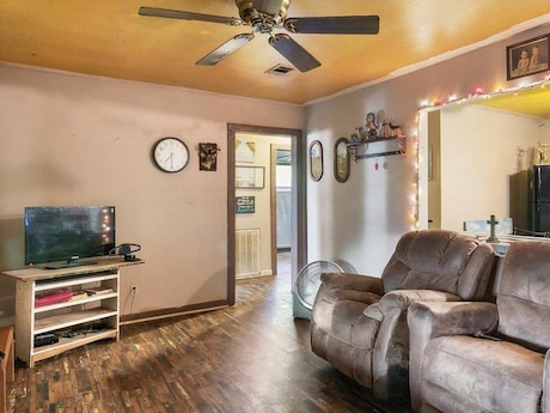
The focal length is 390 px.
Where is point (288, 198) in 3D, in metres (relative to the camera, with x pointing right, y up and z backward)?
(0.34, 0.20, -9.03)

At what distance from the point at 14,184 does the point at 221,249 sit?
2.03 m

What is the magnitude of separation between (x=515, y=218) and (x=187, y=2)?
4331 mm

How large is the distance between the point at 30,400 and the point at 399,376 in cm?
228

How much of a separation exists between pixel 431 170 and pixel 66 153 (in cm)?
359

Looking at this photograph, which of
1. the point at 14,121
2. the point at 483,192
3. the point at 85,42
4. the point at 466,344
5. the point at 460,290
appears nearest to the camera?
the point at 466,344

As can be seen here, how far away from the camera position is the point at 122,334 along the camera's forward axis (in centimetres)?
379

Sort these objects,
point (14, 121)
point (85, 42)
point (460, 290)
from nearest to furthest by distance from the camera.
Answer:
point (460, 290), point (85, 42), point (14, 121)

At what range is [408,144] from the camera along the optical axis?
349cm

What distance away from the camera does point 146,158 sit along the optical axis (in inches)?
164

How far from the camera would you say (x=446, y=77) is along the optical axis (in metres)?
3.12

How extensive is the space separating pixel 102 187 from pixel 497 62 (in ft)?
12.0

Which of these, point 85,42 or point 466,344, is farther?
point 85,42

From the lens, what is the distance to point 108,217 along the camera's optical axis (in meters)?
3.69

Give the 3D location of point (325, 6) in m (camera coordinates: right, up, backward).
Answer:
(0.31, 1.21, -2.32)

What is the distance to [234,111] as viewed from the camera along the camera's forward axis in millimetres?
4630

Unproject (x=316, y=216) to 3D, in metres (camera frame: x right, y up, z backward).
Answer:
(0.52, -0.12, -4.83)

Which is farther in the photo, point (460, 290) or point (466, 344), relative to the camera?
point (460, 290)

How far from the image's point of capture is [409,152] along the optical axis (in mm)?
3478

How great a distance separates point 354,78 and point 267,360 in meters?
2.70

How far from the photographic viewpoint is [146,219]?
4.18 m

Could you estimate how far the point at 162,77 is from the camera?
3.90 metres

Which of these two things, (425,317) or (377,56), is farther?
(377,56)
